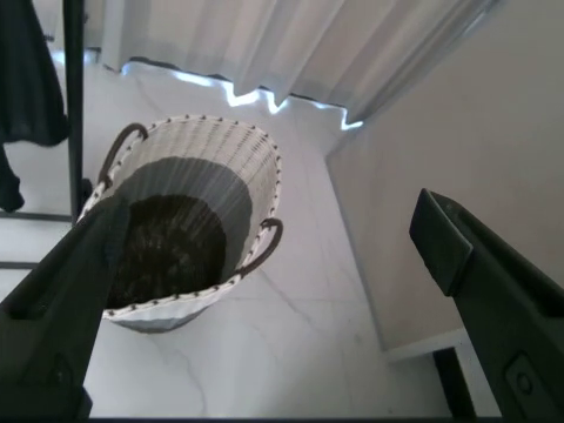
Comparing how far the spot at pixel (404,58) and the spot at pixel (380,232) are from the camera, the farther is the spot at pixel (404,58).
The spot at pixel (380,232) lies at a distance from the spot at pixel (213,125) of about 2.4 ft.
Along the camera's viewing axis, the spot at pixel (450,91) is 3.8 ft out.
The spot at pixel (380,236) appears at a camera distance of 4.3 ft.
The direct distance between the spot at pixel (404,58) and the spot at pixel (380,236) works out to 2.4 ft.
Along the camera's viewing axis, the spot at pixel (427,403) is 4.1 ft out.
The camera's distance to the spot at pixel (369,21) comes out to 4.6 ft.
